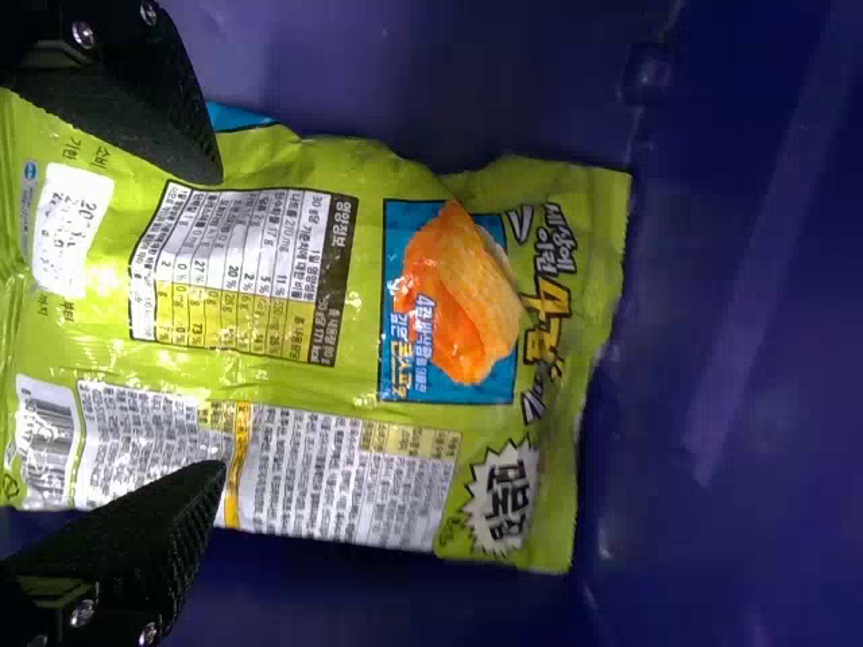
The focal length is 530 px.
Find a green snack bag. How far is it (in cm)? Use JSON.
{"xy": [358, 326], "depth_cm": 17.7}
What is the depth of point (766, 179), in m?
0.157
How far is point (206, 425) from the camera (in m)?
0.181
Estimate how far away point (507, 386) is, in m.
0.191
